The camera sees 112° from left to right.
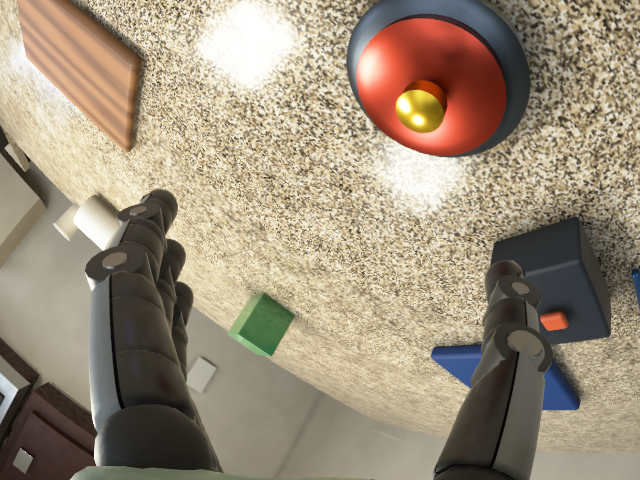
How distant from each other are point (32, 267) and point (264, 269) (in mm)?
2494

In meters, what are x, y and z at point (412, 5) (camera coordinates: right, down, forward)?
(0.051, -0.128, 0.142)

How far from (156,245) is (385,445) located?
91.63 inches

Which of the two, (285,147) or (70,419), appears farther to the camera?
(70,419)

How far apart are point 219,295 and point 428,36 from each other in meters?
0.894

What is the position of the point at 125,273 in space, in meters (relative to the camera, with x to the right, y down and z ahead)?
(-0.045, 0.008, 0.067)

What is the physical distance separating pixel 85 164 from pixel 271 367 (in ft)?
8.023

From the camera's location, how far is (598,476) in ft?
2.495

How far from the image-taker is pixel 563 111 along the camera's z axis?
6.42 inches

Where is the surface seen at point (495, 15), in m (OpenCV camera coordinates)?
(0.093, -0.119, 0.128)

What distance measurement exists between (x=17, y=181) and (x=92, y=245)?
32.38 inches

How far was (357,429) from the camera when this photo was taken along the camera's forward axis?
2.200m

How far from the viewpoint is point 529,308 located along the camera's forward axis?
9.8 centimetres

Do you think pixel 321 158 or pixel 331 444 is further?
pixel 331 444

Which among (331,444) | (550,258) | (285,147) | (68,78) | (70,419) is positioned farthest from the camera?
(331,444)

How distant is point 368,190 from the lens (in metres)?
0.315

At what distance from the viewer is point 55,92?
1.507ft

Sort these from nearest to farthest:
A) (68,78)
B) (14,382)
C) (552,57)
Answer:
(552,57) < (68,78) < (14,382)

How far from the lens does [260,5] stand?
0.671 feet

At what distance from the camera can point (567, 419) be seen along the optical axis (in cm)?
53.2

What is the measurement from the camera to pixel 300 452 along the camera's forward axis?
8.076ft

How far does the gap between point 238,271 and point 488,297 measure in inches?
23.69

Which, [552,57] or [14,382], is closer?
[552,57]
